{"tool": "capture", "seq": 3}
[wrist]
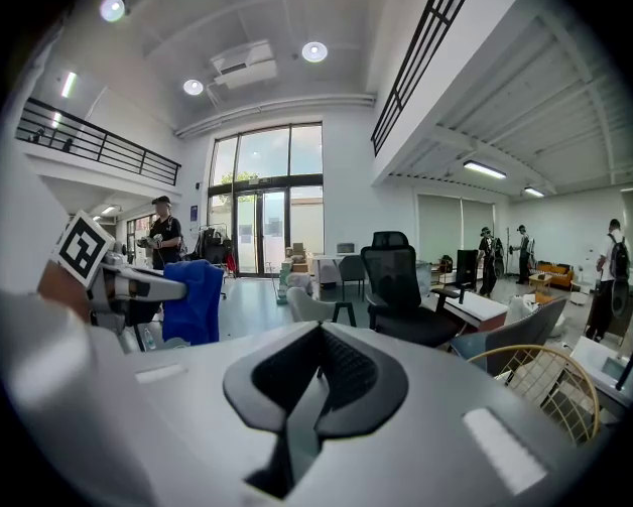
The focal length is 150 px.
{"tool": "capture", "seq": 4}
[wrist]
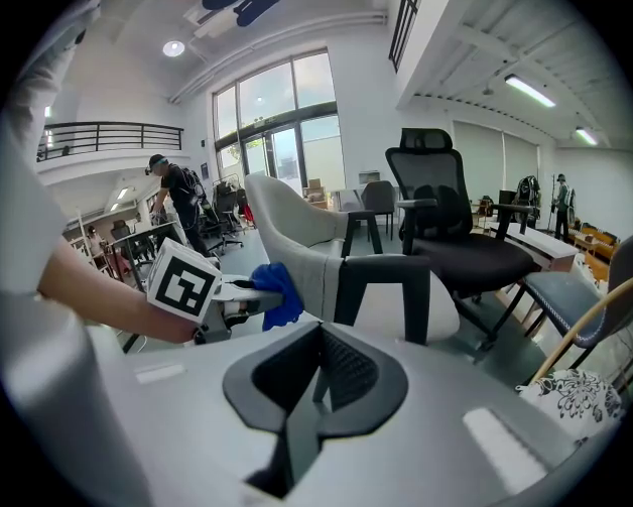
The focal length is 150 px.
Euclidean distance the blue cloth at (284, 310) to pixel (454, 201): 3.3 feet.
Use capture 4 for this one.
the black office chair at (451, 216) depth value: 2.2 feet.
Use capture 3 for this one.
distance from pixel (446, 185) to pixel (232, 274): 20.0 feet.
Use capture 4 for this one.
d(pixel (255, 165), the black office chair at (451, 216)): 13.0 feet.
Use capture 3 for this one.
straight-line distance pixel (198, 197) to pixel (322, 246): 12.4 feet.
